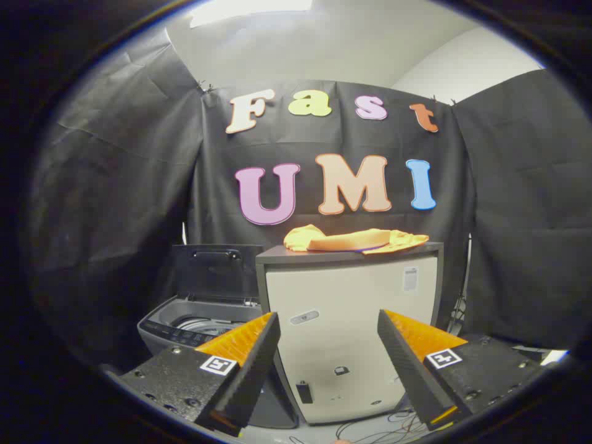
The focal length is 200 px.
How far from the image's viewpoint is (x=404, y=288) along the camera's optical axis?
1.070 ft

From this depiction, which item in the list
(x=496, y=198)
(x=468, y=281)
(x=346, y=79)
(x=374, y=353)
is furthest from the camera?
(x=346, y=79)

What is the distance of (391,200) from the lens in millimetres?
846

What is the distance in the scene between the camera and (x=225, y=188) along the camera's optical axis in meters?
0.919

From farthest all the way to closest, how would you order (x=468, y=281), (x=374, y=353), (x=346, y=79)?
(x=346, y=79), (x=468, y=281), (x=374, y=353)

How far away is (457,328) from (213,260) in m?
1.558

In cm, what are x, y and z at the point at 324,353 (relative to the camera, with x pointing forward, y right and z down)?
(32.8, 4.5, 30.8)

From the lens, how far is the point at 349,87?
93.1 cm

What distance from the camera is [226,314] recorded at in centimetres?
56.8

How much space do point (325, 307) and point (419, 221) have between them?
76.4cm

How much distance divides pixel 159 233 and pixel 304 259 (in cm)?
61.6

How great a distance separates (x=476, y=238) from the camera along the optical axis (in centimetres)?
80.0

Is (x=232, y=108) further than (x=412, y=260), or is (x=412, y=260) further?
(x=232, y=108)

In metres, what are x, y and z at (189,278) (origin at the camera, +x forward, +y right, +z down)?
(0.621, -0.388, 0.218)

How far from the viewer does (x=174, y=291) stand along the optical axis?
691 millimetres

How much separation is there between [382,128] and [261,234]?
855mm

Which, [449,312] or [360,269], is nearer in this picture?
[360,269]

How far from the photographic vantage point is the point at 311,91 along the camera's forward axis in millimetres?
928

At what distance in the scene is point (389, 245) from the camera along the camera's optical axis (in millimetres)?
337

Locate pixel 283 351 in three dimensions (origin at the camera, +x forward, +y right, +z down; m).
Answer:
(0.330, -0.038, 0.296)

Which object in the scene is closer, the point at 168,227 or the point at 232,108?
the point at 168,227

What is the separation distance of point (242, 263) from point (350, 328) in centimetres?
41.3

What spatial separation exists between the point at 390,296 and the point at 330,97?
112.5cm
